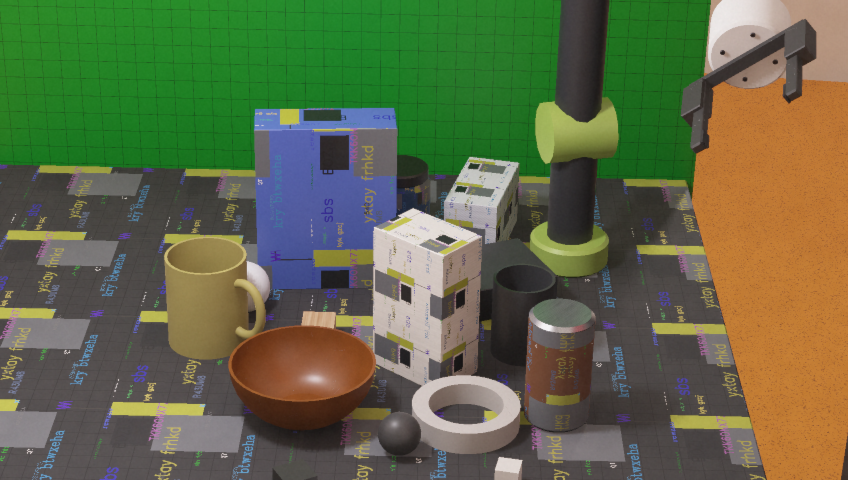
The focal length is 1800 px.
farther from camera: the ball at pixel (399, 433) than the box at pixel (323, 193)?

no

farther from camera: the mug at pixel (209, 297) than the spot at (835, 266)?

no

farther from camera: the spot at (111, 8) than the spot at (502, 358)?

yes

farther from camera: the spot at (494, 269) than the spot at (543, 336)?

yes

